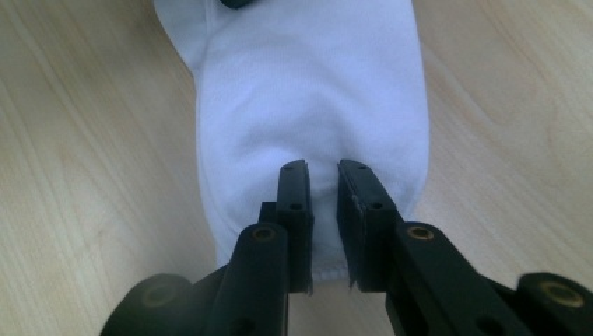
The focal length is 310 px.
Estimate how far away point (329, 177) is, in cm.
10.4
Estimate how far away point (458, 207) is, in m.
0.119
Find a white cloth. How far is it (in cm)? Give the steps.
Pixel: (305, 66)
Endpoints: (197, 140), (427, 140)
Apparent span = 427 − 197 = 230 px
Physical span ≈ 8.3 cm
Depth = focal length × physical span / apparent span = 310 × 8.3 / 230 = 11.2 cm
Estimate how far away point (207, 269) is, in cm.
12.4
